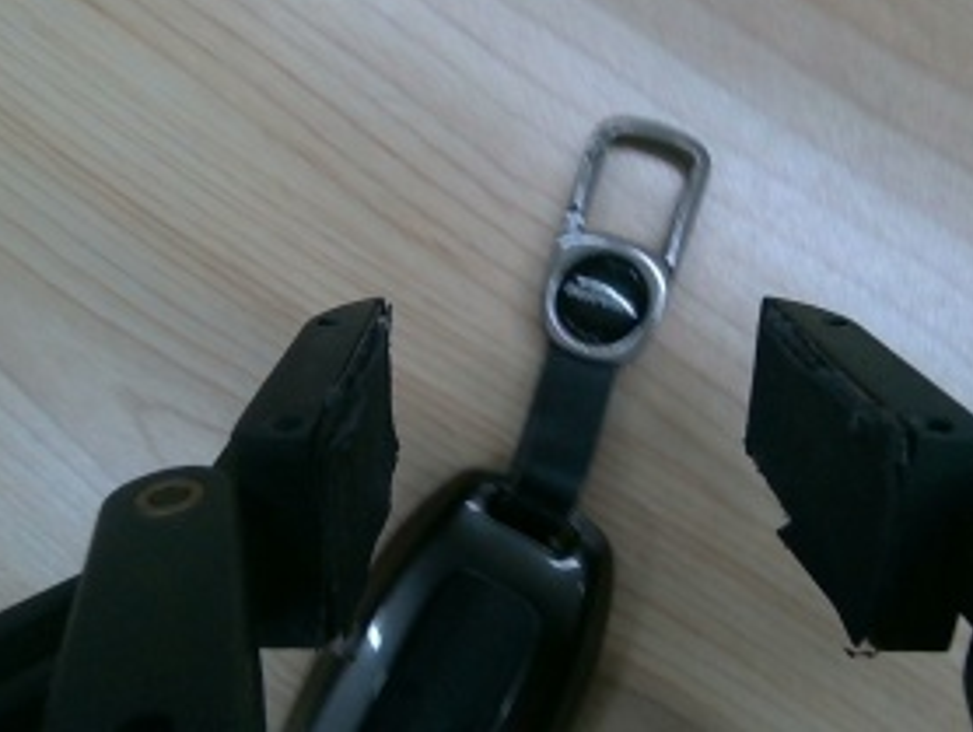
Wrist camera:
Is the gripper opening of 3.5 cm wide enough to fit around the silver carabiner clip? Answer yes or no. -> yes
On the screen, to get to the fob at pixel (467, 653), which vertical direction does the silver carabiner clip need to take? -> down
